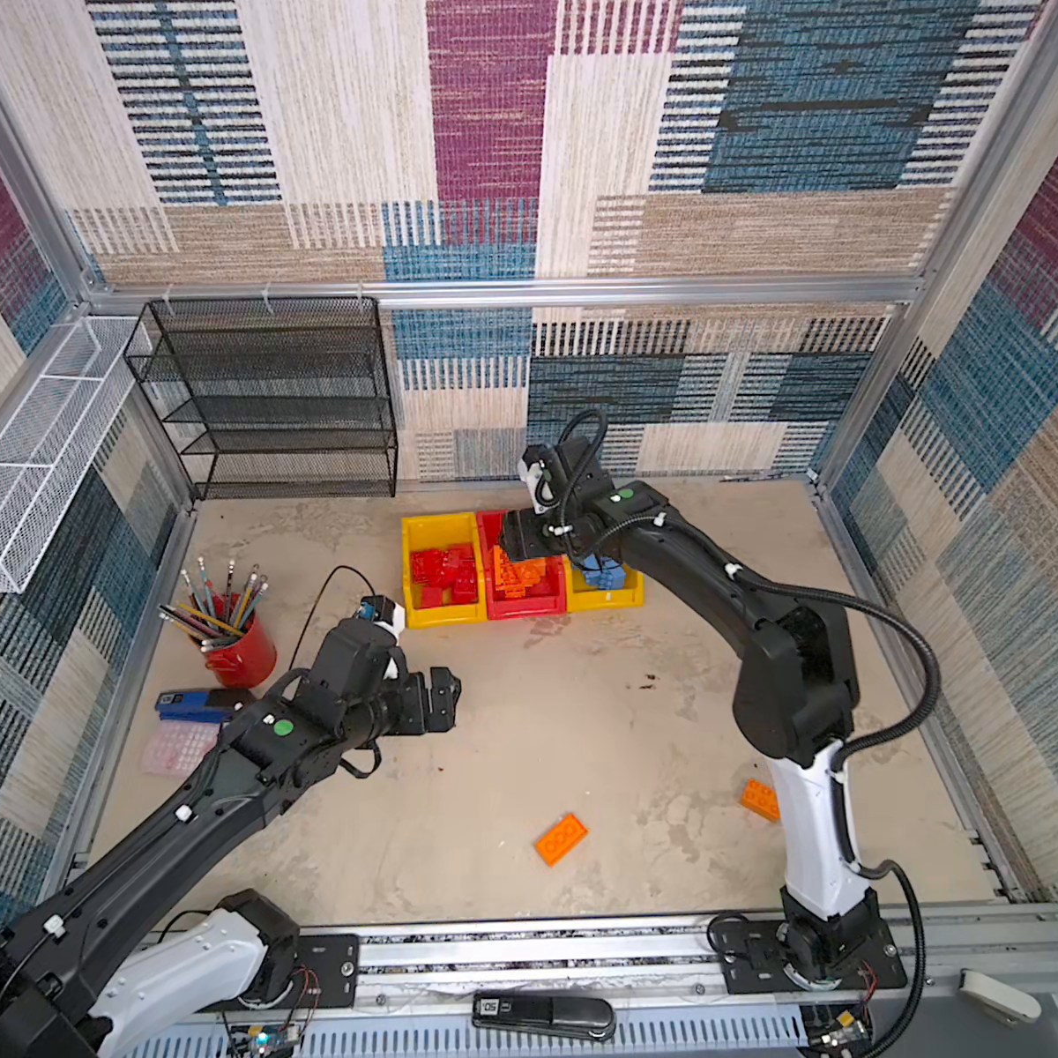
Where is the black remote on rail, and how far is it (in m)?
(514, 1013), 0.688 m
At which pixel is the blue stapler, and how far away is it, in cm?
(184, 706), 92.4 cm
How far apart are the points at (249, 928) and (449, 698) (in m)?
0.285
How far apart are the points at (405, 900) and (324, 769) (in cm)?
33.3
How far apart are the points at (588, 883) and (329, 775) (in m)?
0.408
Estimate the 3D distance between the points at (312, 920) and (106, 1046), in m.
0.360
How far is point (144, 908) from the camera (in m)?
0.440
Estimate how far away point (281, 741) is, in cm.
53.9
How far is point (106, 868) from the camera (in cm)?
45.2
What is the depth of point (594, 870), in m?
0.819
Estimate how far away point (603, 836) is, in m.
0.840
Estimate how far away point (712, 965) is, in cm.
76.5
